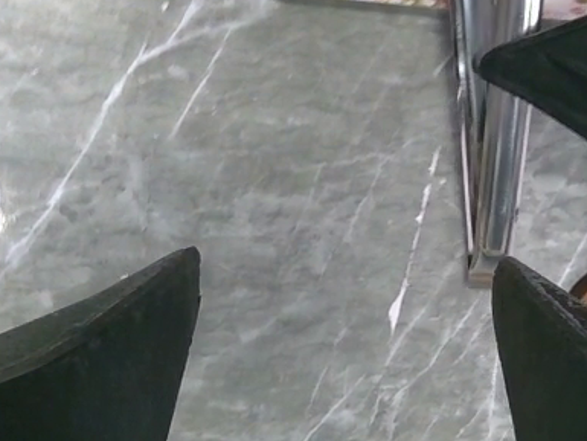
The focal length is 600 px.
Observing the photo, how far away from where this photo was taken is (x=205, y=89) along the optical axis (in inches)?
11.18

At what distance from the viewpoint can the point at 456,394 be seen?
0.37 metres

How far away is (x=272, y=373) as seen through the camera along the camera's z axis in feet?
1.08

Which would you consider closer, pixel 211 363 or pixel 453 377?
pixel 211 363

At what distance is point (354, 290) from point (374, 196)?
0.05m

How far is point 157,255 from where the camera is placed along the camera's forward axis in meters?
0.30

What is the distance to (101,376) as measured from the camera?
0.10m

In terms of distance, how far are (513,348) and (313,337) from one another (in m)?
0.21

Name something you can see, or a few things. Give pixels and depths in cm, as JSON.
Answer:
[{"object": "table", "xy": [110, 98], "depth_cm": 27.3}]

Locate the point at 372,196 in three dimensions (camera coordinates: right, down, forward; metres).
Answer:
(0.044, -0.013, 0.322)

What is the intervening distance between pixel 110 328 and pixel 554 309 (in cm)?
7.6

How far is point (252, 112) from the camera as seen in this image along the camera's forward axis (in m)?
0.29

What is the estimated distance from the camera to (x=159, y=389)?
5.06 inches

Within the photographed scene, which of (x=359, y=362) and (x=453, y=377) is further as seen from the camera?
(x=453, y=377)

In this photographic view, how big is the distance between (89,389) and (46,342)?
0.034 feet

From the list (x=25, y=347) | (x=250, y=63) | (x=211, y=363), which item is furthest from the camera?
(x=211, y=363)

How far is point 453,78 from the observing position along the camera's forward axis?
1.052 feet

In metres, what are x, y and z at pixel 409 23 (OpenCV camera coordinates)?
(0.061, -0.104, 0.306)
